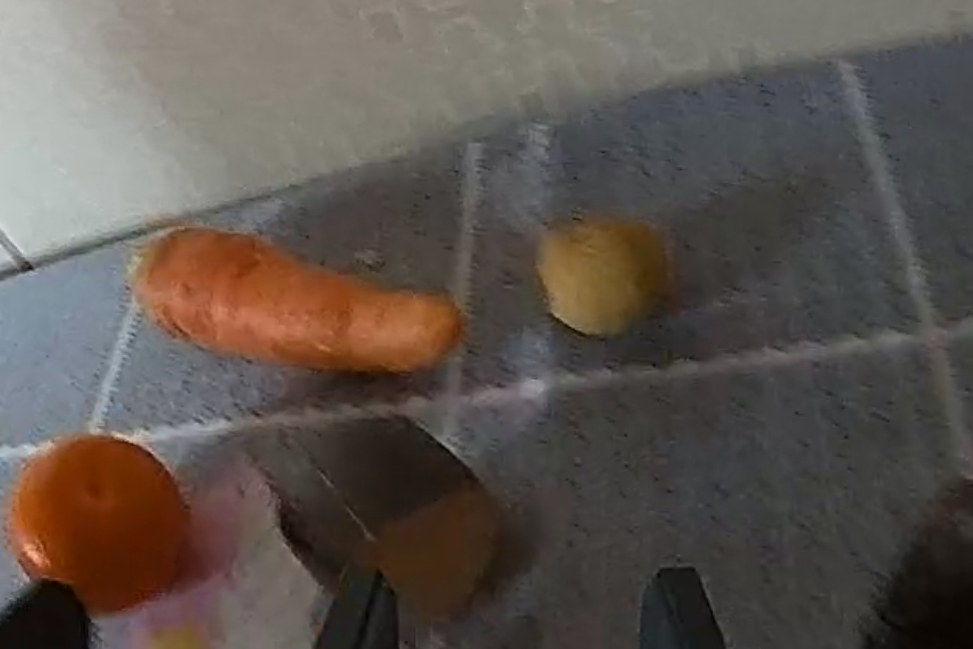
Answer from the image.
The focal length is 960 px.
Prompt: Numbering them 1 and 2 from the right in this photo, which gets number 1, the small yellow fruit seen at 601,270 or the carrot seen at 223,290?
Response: The small yellow fruit.

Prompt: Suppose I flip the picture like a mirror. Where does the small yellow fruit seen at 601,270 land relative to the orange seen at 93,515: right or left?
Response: Left.

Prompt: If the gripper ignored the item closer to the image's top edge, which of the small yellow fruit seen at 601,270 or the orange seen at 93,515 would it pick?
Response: The orange.

